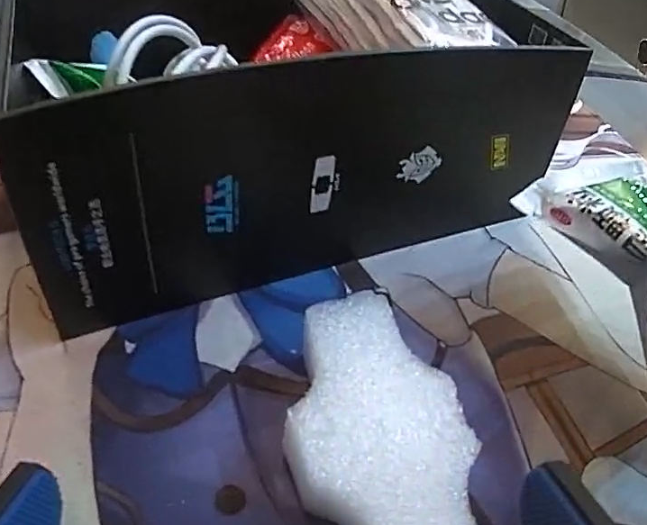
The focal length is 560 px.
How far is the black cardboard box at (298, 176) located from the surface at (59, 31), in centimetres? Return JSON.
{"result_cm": 12.8}
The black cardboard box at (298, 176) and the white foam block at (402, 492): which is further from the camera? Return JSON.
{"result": "black cardboard box"}
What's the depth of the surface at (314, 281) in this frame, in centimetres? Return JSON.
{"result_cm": 17.5}
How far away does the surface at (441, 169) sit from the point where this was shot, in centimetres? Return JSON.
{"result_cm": 17.0}
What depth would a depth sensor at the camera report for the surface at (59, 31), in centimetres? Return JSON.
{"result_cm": 19.0}
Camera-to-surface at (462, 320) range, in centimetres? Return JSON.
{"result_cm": 17.0}
